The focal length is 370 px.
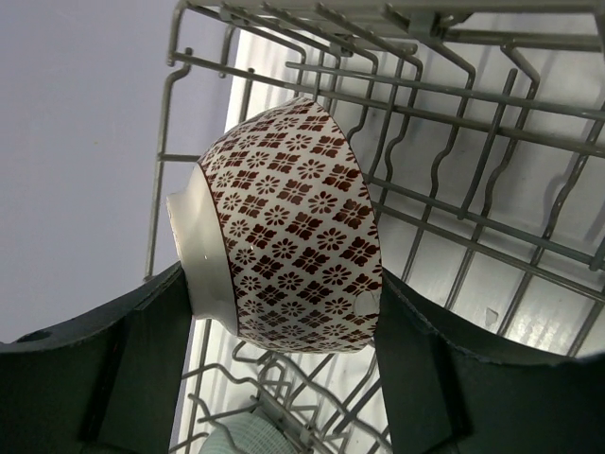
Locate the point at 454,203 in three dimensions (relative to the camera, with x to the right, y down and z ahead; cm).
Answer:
(8.2, -1.4, 19.8)

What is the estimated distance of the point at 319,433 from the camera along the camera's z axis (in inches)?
1.15

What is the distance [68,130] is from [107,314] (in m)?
0.211

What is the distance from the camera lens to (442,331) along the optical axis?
3.27 inches

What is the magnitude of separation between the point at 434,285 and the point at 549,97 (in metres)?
0.108

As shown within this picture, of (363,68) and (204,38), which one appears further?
(204,38)

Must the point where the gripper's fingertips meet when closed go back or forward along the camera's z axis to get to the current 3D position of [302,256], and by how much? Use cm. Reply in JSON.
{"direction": "back", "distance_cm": 3.6}

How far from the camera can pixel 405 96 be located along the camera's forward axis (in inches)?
8.25

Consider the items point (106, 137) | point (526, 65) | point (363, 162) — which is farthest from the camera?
point (106, 137)

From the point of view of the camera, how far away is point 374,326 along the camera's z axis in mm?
126

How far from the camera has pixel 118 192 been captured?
28.9cm

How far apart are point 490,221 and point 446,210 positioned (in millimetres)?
22

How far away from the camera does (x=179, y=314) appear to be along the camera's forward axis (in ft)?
0.406

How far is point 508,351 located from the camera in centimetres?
7.1

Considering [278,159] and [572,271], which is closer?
[278,159]

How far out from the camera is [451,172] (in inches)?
7.78

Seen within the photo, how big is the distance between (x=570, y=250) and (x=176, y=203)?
0.549 feet

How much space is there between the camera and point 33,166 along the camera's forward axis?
0.241 m

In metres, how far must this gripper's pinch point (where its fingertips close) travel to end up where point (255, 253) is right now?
0.037

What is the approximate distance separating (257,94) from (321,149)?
0.195 meters

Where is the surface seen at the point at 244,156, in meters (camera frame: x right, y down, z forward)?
(-0.019, -0.024, 0.124)

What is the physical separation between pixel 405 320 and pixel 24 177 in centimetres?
25.8

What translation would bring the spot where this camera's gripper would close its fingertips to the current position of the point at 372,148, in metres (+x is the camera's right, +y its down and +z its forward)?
(0.050, -0.067, 0.078)

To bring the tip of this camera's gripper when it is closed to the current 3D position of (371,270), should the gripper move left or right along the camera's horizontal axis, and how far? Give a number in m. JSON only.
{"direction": "right", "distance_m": 0.028}

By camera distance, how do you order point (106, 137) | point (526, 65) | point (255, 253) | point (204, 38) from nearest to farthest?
point (255, 253) < point (526, 65) < point (106, 137) < point (204, 38)

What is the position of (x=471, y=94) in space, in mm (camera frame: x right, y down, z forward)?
(84, -67, 181)
